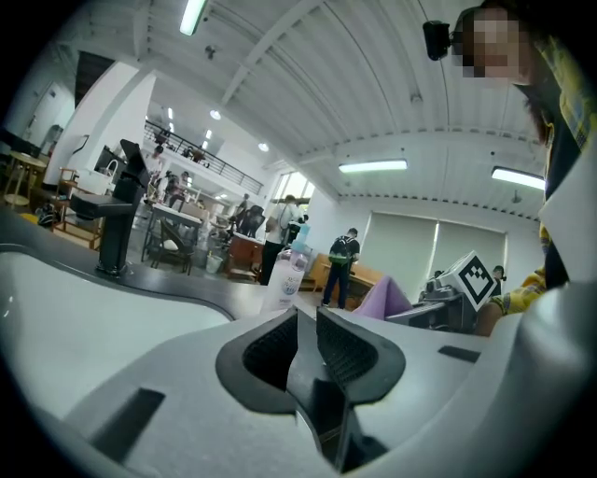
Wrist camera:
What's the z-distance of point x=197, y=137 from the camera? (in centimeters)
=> 482.9 cm
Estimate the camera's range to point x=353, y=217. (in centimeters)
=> 397.9 cm
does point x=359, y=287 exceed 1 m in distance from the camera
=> yes
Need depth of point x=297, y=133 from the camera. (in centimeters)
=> 232.5 cm
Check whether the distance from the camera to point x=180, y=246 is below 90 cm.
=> no
